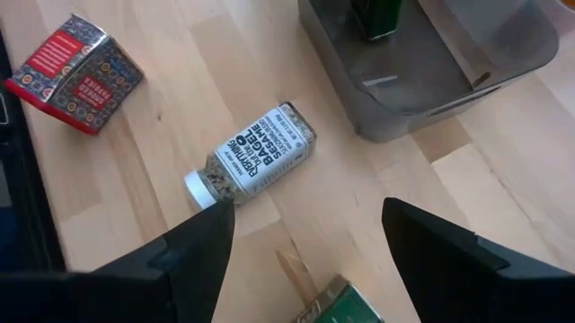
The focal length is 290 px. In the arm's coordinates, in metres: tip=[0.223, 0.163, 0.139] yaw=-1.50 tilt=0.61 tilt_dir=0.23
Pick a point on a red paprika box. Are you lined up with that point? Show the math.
Red paprika box: at (73, 58)
Spot straight below the gripper: (316, 224)
Offset right in the picture: about -0.190 m
Offset up in the picture: about 0.127 m
Picture right, in the arm's axes = (cos(yaw), sin(yaw)) = (cos(-1.50), sin(-1.50)) = (0.071, -0.997)
Picture up, in the arm's axes = (-sin(yaw), cos(yaw)) = (0.997, 0.071)
Move = offset right * picture right + offset up * picture up = -0.190 * (0.071, -0.997) + 0.127 * (0.997, 0.071) = (0.113, 0.198) m
Goal = tip + move = (0.223, 0.163) + (0.113, 0.198) = (0.336, 0.361) m
Length of the move = sqrt(0.113^2 + 0.198^2) = 0.228 m
Lined up (within 0.02 m)? 0.228 >= 0.02, so no
